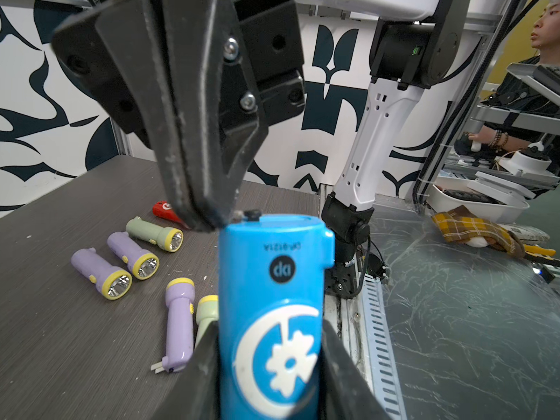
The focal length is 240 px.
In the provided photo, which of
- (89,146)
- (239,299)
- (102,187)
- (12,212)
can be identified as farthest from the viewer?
(89,146)

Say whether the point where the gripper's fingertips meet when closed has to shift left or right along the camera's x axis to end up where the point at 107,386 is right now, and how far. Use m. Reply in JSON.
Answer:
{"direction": "left", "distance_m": 0.219}

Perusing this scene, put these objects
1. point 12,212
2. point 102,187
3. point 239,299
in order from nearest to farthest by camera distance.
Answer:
1. point 239,299
2. point 12,212
3. point 102,187

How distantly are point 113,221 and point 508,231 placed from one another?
970mm

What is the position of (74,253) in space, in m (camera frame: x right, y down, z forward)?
(-0.414, 0.081, 0.449)

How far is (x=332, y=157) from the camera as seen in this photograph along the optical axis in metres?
0.757

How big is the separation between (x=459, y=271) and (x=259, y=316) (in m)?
0.645

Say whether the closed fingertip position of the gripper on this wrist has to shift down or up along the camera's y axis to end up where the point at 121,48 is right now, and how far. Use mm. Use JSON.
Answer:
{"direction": "up", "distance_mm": 95}

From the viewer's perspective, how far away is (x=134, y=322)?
36.6cm

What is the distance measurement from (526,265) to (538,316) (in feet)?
0.519

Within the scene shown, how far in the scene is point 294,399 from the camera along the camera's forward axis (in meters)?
0.072

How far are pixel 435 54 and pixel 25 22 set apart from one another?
2.746ft

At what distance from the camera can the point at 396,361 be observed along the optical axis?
1.268ft

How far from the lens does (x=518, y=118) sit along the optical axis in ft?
1.916

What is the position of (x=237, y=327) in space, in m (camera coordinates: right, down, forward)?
(-0.013, 0.032, 0.069)

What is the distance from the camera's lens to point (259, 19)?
104 millimetres

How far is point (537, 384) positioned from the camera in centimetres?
39.2

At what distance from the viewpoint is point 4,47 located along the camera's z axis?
18.37 inches

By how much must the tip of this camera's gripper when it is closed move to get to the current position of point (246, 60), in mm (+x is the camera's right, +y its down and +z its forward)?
(-9, -107, 1)

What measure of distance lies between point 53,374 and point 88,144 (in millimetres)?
658

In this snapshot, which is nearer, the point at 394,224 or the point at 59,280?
the point at 59,280

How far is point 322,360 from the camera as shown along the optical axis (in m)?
0.080

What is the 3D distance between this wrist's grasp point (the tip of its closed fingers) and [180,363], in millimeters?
286

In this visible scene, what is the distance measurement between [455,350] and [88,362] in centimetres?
56.2

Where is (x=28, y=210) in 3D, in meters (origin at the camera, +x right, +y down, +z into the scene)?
(-0.602, 0.002, 0.522)

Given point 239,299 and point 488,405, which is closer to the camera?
point 239,299

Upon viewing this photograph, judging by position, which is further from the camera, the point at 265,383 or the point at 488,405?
the point at 488,405
